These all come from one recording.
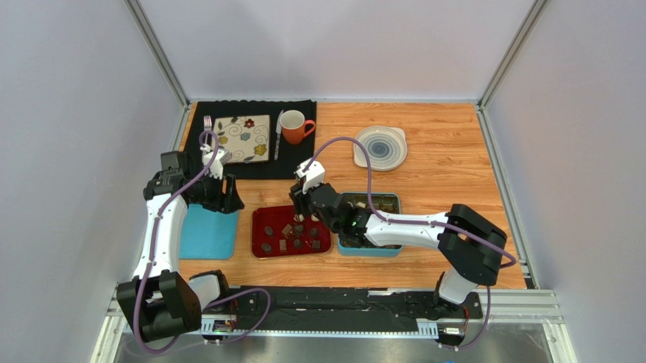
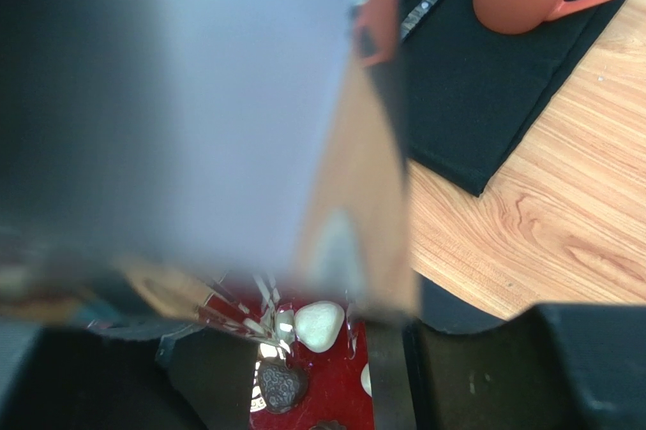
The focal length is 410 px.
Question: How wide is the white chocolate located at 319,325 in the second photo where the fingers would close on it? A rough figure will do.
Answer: 3 centimetres.

